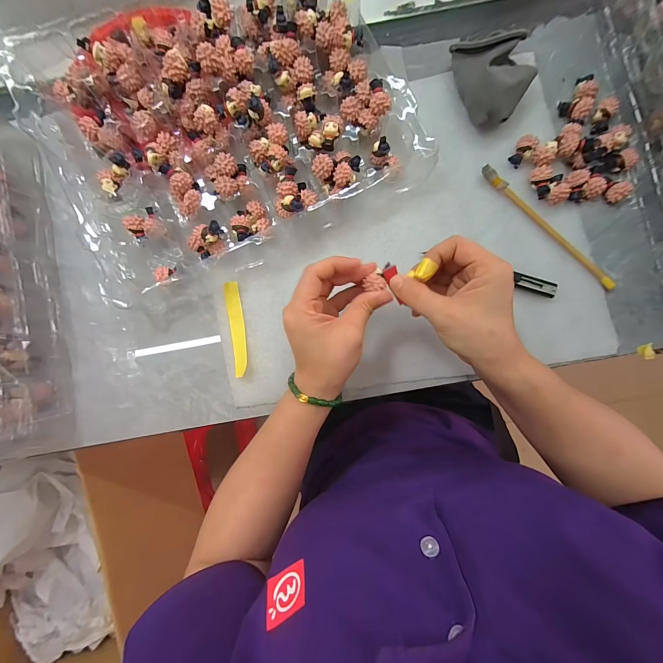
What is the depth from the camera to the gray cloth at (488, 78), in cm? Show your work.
Edges: (472, 36), (496, 126)
Real span across the line of sight ≈ 9.8 cm
Span in pixels = √((496 − 472)² + (126 − 36)²) = 93 px
Focal length ≈ 300 px
Distance from the camera = focal length × real span / span in pixels = 300 × 9.8 / 93 = 31.6 cm
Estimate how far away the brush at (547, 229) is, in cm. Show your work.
Edges: (482, 168), (613, 290)
Real span across the line of sight ≈ 19.0 cm
Span in pixels = √((613 − 482)² + (290 − 168)²) = 179 px
Distance from the camera = focal length × real span / span in pixels = 300 × 19.0 / 179 = 31.8 cm
